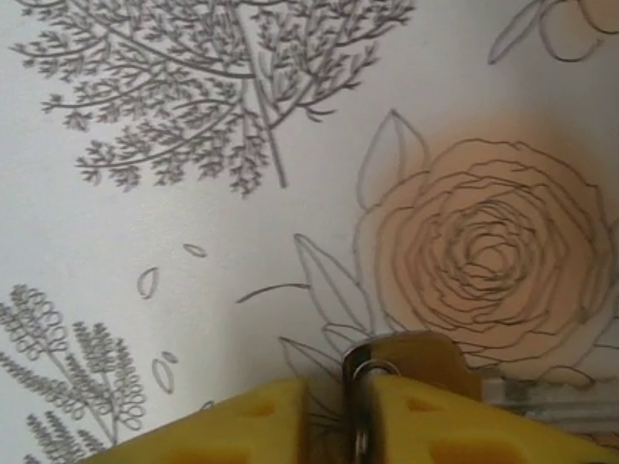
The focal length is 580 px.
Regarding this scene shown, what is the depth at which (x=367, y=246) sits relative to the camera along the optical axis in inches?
3.64

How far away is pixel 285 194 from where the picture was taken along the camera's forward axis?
0.092 meters

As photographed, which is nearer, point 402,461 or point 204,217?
point 402,461

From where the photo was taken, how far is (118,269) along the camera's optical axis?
0.097 m

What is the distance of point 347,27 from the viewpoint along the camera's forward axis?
0.087m

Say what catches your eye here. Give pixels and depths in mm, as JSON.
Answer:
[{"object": "key", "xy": [411, 361], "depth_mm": 95}]

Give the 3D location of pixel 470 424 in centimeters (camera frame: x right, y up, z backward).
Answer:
(2.1, -2.4, -7.4)

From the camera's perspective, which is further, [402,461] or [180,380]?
[180,380]

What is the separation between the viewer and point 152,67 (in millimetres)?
91

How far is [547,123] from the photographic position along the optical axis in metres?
0.086

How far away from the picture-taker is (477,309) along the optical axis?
0.093 m

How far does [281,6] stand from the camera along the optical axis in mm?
87

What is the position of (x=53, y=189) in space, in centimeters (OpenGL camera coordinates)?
(-4.2, 0.7, -9.6)

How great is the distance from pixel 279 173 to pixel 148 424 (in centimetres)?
4.9

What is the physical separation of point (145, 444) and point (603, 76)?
0.083 m

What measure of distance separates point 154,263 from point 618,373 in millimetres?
77

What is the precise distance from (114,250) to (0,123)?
0.028 m
